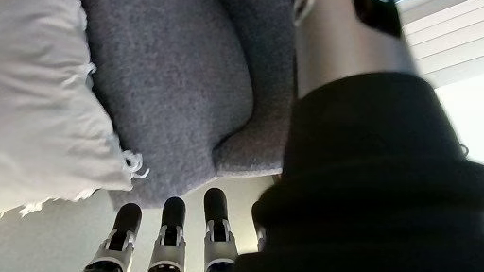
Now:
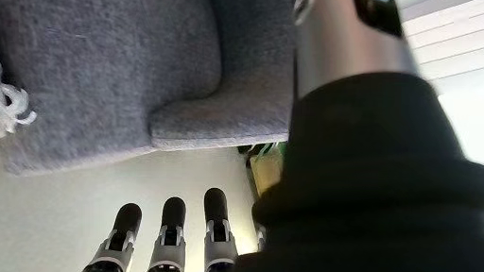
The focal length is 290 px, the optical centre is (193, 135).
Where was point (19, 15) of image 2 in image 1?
[131, 100]
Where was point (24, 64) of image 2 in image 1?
[137, 135]
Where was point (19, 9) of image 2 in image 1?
[130, 96]
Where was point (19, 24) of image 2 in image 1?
[131, 106]
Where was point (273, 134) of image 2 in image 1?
hidden
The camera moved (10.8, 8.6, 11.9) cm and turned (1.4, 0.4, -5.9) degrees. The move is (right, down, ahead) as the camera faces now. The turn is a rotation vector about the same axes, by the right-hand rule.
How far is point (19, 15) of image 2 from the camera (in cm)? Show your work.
Same point in image 1: (131, 100)
Lens distortion: small
Without the rotation = (131, 100) rotated by (-1.4, -0.4, 5.9) degrees = (133, 101)
Shift in x = 133 - 19 = 114 px
Pixels from centre = 133 - 193 = -60 px
Depth = (focal length · move right - pixels from centre · move ahead) / shift = (290 · 10.8 - (-60) · 11.9) / 114 = (3132 - (-714)) / 114 = 3846 / 114 = 33.7 cm
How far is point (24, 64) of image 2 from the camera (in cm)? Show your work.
Same point in image 1: (137, 135)
Lens distortion: small
Without the rotation = (137, 135) rotated by (-1.4, -0.4, 5.9) degrees = (135, 136)
Shift in x = 135 - 24 = 111 px
Pixels from centre = 135 - 193 = -58 px
Depth = (focal length · move right - pixels from centre · move ahead) / shift = (290 · 10.8 - (-58) · 11.9) / 111 = (3132 - (-690.2)) / 111 = 3822.2 / 111 = 34.4 cm
